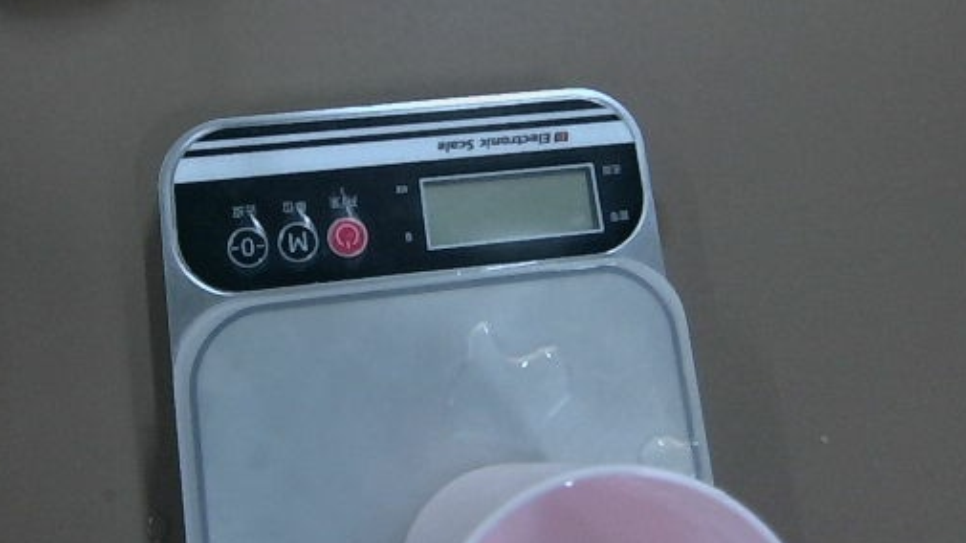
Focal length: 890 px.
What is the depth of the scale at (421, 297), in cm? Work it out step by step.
Real size ~ 14.2 cm
Edge pixels: (175, 392), (690, 346)
Size in pixels = sqrt((690 - 175)**2 + (392 - 346)**2) = 517 px
Distance = focal length * real size / size in pixels = 890 * 14.2 / 517 = 24.4 cm
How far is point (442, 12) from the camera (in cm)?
29.8
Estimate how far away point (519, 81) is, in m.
0.298
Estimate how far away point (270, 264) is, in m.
0.256
